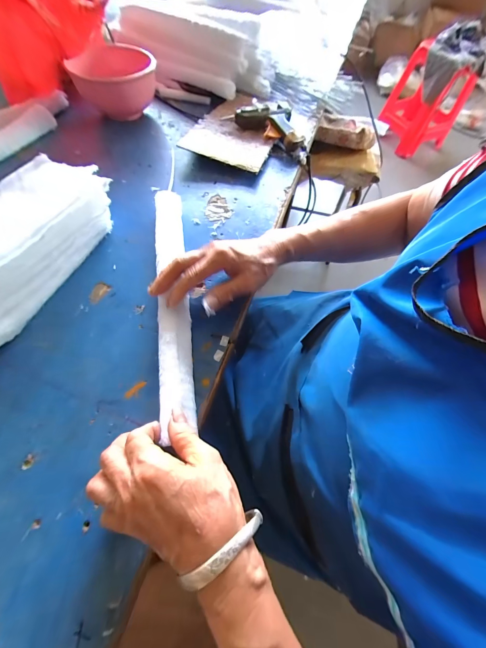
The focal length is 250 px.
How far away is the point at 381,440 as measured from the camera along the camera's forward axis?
0.470 ft

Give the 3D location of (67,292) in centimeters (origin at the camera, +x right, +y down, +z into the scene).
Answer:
(-21.3, -3.9, 30.8)

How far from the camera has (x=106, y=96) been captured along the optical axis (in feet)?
1.414

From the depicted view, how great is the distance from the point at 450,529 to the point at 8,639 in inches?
11.39

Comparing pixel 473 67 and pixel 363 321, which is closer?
pixel 363 321

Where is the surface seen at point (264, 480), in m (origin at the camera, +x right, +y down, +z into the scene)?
(0.025, 0.183, 0.296)

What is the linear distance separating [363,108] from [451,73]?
39.20 inches

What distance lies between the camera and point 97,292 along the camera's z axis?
1.019ft

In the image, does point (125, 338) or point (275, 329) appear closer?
point (125, 338)

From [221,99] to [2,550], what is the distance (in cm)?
74.7

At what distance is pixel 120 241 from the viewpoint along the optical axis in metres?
0.352

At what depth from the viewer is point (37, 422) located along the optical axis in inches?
9.49

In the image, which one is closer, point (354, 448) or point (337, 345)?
point (354, 448)

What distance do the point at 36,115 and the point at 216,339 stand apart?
0.521 m

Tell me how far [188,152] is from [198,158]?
0.019 m

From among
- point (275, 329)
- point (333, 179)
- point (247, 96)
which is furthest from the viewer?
point (333, 179)

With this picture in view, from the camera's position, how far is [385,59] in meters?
1.838

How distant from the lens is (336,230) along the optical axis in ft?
1.020

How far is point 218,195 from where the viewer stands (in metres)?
0.408

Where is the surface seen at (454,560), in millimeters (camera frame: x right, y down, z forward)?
(87, 98, 105)

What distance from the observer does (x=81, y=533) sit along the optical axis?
204 mm

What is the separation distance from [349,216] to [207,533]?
1.151 ft

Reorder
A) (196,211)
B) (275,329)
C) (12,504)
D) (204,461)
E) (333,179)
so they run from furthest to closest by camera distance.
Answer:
1. (333,179)
2. (275,329)
3. (196,211)
4. (12,504)
5. (204,461)
